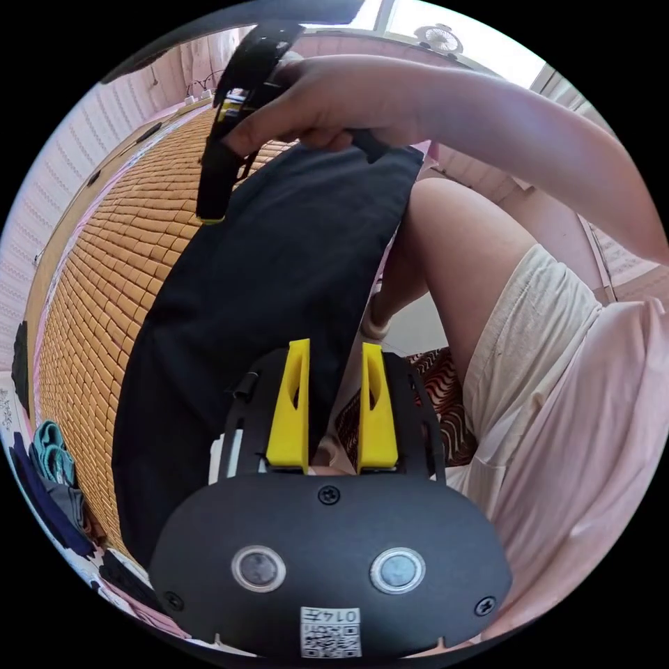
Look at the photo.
**Question:** What distance is the spot at (x=321, y=360) from the camera at? Answer in a sentence.
**Answer:** In this image, the depth of the spot at (x=321, y=360) is roughly 24.4 centimeters.

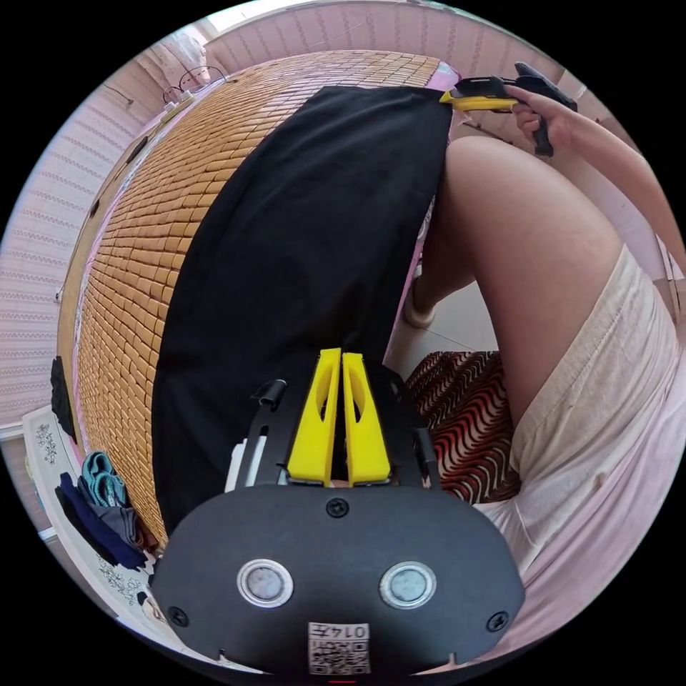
**Question:** What distance is the spot at (x=254, y=509) from the camera at? Answer in a sentence.
**Answer:** In this image, the depth of the spot at (x=254, y=509) is roughly 4.2 centimeters.

